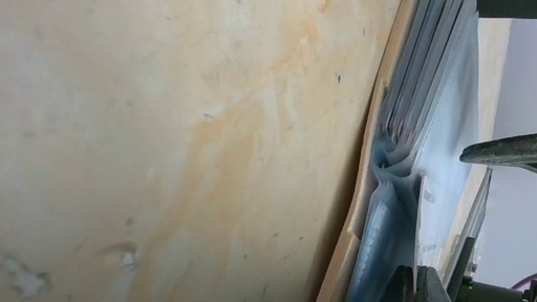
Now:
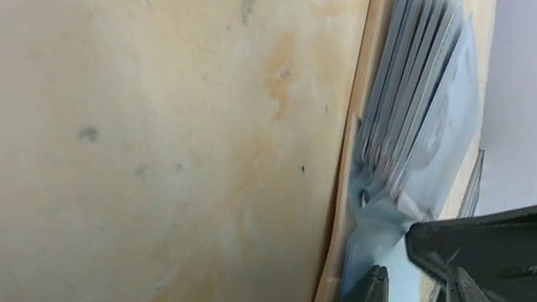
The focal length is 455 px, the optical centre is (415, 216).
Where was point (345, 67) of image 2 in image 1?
out of view
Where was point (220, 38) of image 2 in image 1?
out of view
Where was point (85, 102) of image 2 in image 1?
out of view
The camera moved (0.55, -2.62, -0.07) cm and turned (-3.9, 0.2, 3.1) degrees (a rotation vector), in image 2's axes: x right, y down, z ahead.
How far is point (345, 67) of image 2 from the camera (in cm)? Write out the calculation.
Same point in image 1: out of view, so can't triangulate
Depth: about 11.4 cm
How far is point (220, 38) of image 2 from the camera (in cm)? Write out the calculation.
Same point in image 1: out of view, so can't triangulate
Depth: about 6.5 cm
